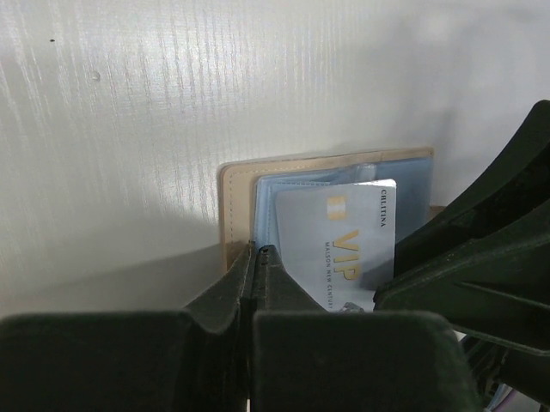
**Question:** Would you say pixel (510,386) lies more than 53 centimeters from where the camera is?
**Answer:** No

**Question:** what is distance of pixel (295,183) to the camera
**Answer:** Roughly 14.9 centimeters

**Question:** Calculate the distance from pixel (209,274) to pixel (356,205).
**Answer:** Roughly 6.9 centimeters

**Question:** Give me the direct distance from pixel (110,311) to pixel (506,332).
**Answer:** Roughly 16.4 centimeters

